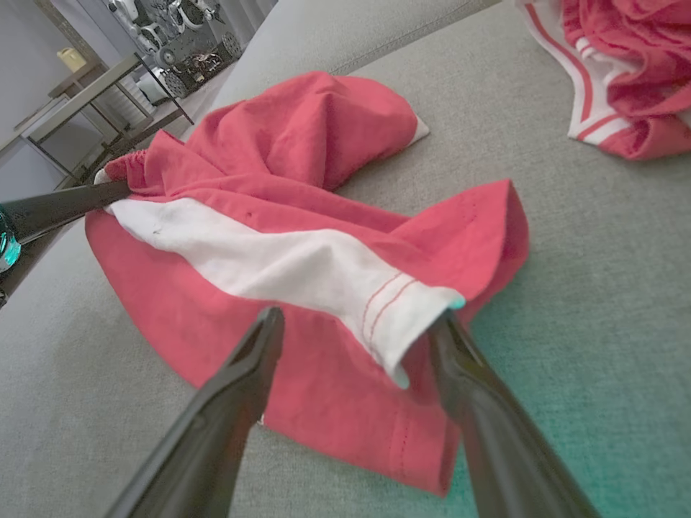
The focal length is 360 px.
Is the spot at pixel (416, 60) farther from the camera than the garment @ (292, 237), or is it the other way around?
The spot at pixel (416, 60)
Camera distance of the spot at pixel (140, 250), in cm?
21.8 cm
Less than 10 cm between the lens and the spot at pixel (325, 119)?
Nope
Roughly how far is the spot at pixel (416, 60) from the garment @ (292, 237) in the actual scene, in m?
0.241 m
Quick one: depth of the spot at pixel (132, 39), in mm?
3333 mm
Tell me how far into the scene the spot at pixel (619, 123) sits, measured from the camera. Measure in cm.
14.8 cm
